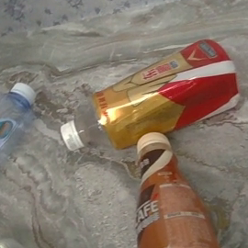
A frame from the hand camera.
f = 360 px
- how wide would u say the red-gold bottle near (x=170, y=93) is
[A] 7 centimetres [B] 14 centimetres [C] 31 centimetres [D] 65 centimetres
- [A] 7 centimetres
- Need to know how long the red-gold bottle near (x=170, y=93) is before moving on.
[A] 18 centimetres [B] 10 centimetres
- [A] 18 centimetres
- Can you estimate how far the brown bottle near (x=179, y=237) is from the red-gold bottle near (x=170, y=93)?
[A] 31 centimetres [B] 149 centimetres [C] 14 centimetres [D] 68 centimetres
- [C] 14 centimetres
